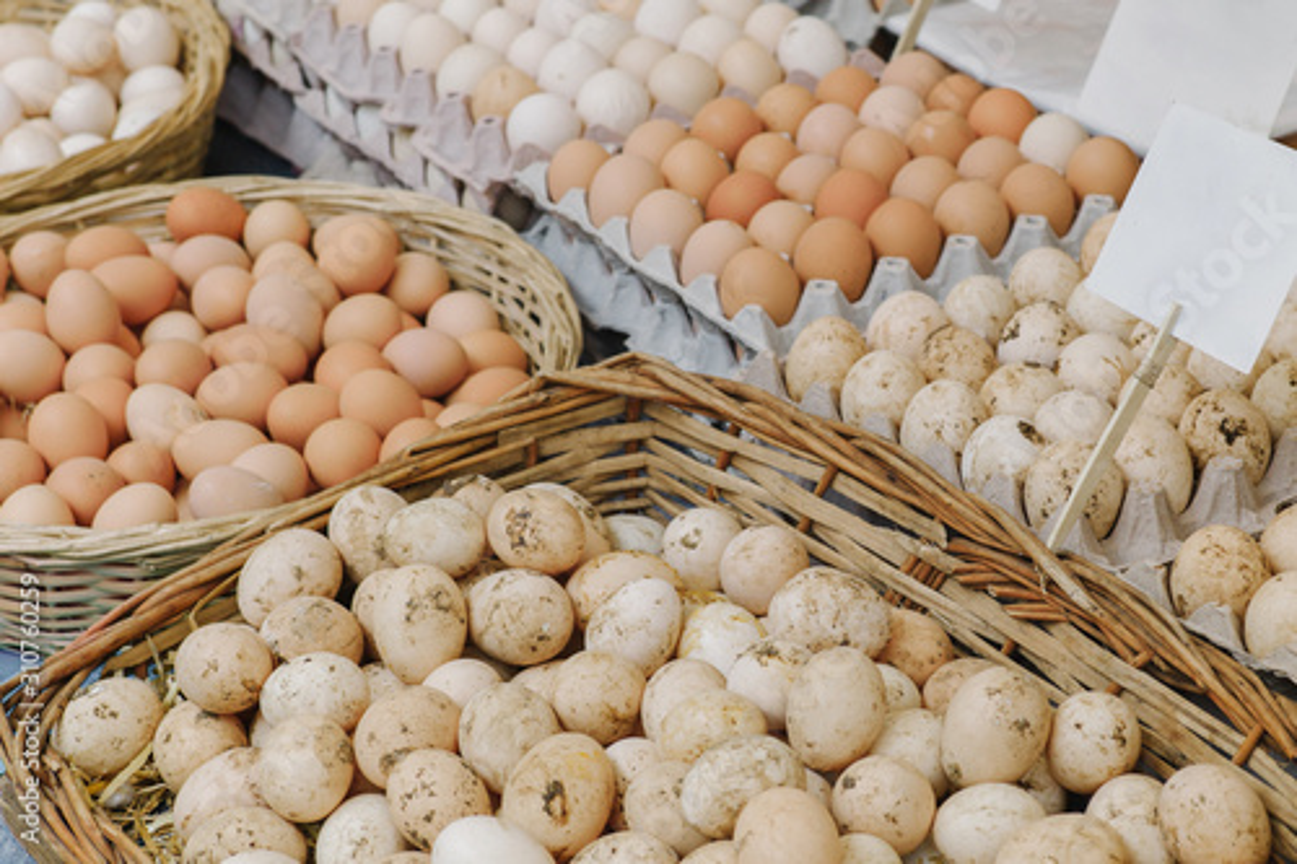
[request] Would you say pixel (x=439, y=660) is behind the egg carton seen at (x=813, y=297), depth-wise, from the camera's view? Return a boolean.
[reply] false
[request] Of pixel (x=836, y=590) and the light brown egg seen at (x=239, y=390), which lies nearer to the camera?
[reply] pixel (x=836, y=590)
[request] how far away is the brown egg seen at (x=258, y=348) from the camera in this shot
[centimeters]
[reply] 103
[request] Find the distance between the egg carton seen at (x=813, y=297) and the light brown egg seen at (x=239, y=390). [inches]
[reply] 12
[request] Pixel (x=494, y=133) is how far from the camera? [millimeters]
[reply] 1144
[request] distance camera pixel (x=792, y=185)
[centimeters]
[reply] 107
